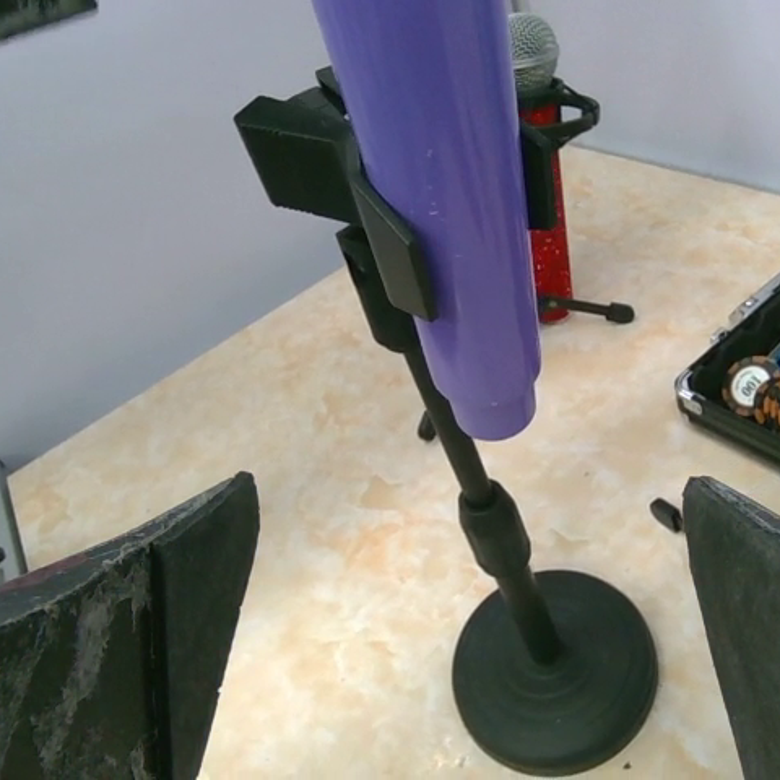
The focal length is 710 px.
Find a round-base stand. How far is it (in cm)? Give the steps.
Pixel: (553, 715)
Opposite edges: (463, 718), (649, 631)
Size in pixels = √((649 - 463)² + (718 - 631)²) = 205 px
Real size ≈ 10.6 cm
Distance = focal length × real size / size in pixels = 710 × 10.6 / 205 = 36.7 cm
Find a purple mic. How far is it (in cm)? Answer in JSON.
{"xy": [420, 49], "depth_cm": 11.7}
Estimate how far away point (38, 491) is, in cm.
62.6
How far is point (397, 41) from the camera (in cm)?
11.6
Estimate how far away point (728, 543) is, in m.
0.122
